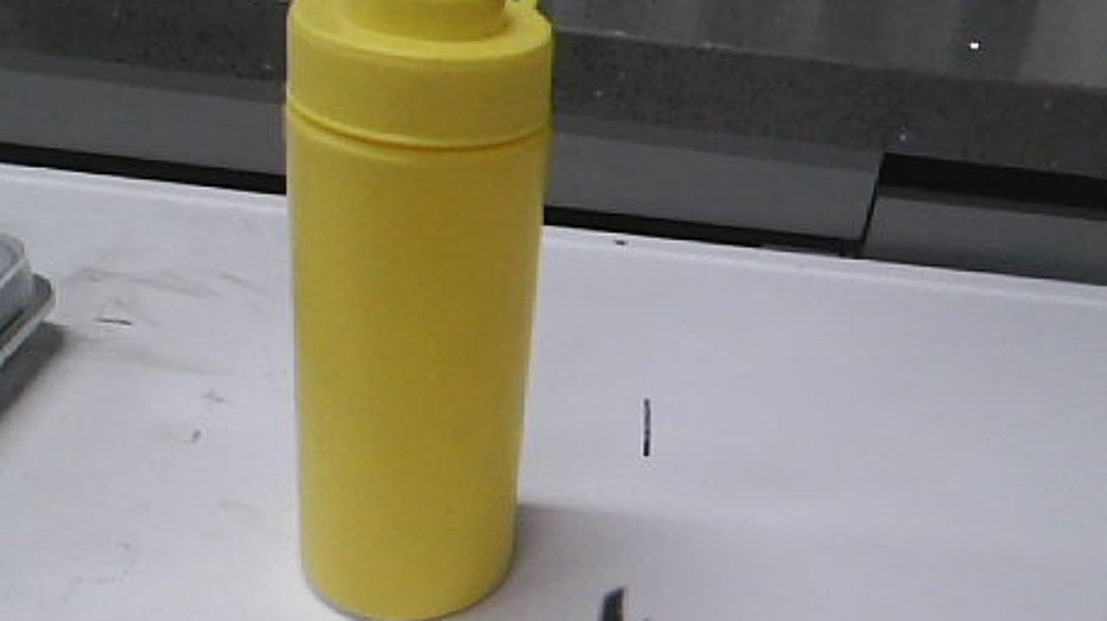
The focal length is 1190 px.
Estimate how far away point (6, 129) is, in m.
0.566
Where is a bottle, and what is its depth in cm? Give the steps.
Pixel: (411, 302)
Endpoints: (292, 230), (542, 242)
Size in pixels = sqrt((542 - 292)^2 + (242 - 230)^2) = 250 px
Real size: about 5.9 cm
Distance from the camera = focal length * real size / size in pixels = 1190 * 5.9 / 250 = 28.1 cm
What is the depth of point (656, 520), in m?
0.392
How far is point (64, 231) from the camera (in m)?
0.520
